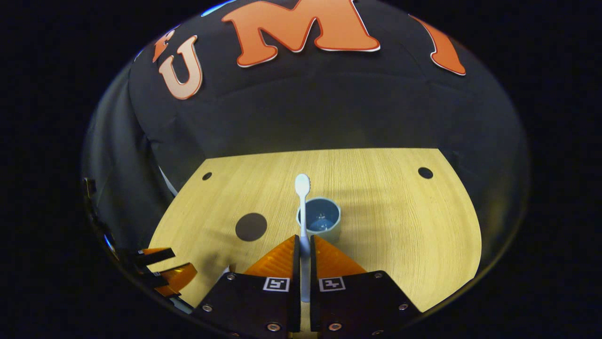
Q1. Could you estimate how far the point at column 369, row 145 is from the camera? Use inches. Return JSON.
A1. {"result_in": 18.7}

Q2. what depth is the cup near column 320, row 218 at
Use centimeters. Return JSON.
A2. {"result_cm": 32.4}

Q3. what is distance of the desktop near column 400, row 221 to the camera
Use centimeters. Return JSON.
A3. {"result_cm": 27.9}

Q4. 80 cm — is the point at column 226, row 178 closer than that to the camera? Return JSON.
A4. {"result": true}

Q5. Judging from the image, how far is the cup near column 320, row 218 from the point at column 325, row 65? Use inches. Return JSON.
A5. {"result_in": 16.3}

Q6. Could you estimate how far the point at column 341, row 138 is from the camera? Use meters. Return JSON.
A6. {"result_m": 0.477}

